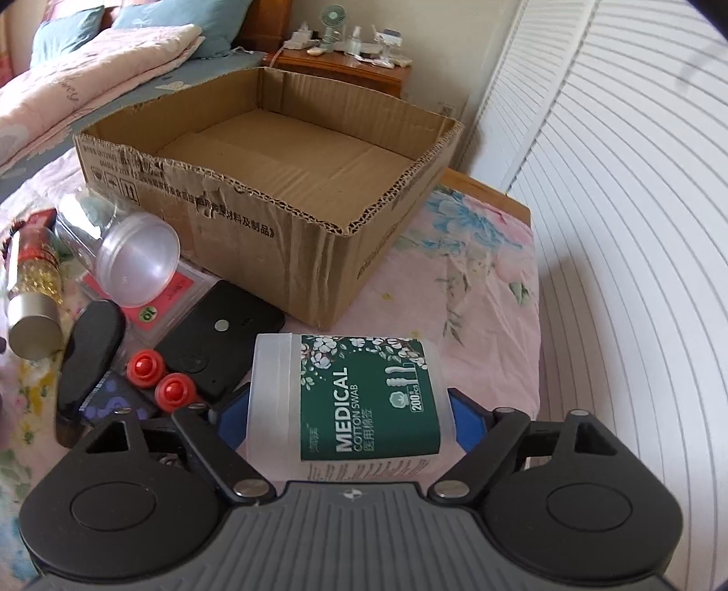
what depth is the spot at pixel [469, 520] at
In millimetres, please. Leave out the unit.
48

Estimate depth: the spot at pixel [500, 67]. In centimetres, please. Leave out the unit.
97.1

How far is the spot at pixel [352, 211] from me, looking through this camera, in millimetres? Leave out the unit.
249

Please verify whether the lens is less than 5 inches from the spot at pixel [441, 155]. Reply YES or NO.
NO

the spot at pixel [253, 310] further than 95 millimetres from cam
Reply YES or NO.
YES

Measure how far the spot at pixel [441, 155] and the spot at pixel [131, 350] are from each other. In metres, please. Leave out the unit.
0.259

